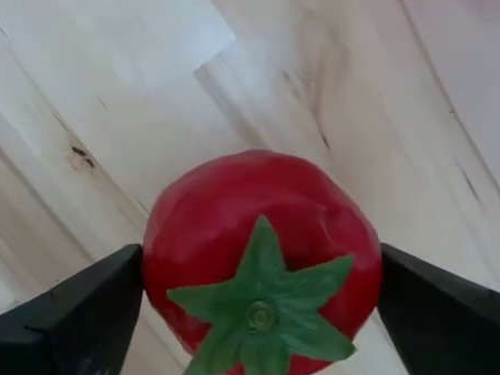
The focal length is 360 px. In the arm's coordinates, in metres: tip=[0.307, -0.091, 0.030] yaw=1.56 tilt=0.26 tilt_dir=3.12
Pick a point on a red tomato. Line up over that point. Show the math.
Red tomato: pixel (259, 270)
Where the gripper would land: (257, 260)
Error right in the picture ≈ -0.002 m
Error up in the picture ≈ 0.005 m, after correcting for the viewing angle (in raw pixels, the point is below the landing spot)
Picture right, in the arm's axes = (cos(yaw), sin(yaw)) = (cos(1.56), sin(1.56)) = (0.011, 1.000)
Picture up, in the arm's axes = (-sin(yaw), cos(yaw)) = (-1.000, 0.011)
Move = error right · picture right + error up · picture up = -0.002 · (0.011, 1.000) + 0.005 · (-1.000, 0.011) = (-0.005, -0.002) m
Goal = tip + move = (0.307, -0.091) + (-0.005, -0.002) = (0.302, -0.093) m
Distance to move = √((-0.005)² + (-0.002)²) = 0.005 m
Lined up before moving (within 0.02 m)? 0.005 < 0.02, so yes
